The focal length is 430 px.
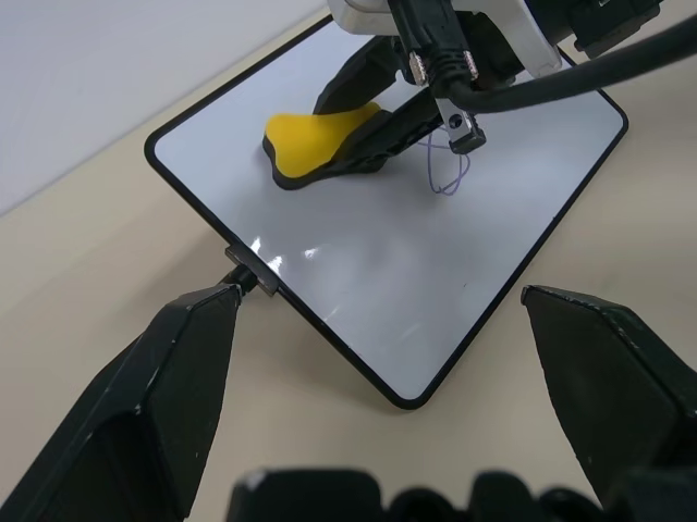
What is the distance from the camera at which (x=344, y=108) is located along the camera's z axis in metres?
0.216

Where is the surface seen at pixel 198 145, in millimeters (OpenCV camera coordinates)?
(-76, -60, 217)

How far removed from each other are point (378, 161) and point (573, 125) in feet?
0.547

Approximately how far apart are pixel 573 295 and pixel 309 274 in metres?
0.140

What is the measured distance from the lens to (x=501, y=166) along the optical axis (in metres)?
0.266

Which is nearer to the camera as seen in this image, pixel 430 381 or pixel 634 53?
pixel 634 53

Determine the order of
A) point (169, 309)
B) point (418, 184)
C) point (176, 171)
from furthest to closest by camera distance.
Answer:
1. point (418, 184)
2. point (176, 171)
3. point (169, 309)

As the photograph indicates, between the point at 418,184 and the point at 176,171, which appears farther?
the point at 418,184

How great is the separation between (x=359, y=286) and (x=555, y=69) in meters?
0.126

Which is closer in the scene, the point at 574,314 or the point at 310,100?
the point at 574,314

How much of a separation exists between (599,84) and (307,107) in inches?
6.99

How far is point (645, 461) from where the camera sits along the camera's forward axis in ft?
0.214

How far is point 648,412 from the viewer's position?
0.064 m

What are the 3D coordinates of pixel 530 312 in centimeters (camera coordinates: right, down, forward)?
(4.5, 1.2, 10.4)

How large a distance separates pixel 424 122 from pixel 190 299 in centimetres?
14.3

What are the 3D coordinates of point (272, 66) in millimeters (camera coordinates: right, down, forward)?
(-43, -112, 243)

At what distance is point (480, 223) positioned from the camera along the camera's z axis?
0.822 ft

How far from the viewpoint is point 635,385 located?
0.067 meters

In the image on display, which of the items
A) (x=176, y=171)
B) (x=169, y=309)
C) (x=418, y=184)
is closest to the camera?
(x=169, y=309)

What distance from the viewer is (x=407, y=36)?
117 mm

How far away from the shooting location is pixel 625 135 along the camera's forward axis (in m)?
0.309

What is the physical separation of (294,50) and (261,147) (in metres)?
0.070

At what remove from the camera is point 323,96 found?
0.214 m
